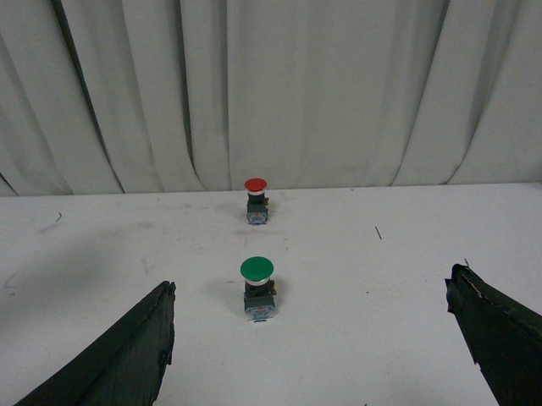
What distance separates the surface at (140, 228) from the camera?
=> approximately 59.8 centimetres
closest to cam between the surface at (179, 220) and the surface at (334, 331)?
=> the surface at (334, 331)
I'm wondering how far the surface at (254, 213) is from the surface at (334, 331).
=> approximately 24.7 centimetres
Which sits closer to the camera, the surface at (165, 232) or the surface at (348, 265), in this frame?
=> the surface at (348, 265)
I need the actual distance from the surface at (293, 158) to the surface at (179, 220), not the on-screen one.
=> approximately 24.2 centimetres
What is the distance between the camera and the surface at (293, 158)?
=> approximately 64.8 centimetres
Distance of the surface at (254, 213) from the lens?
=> approximately 57.8 centimetres
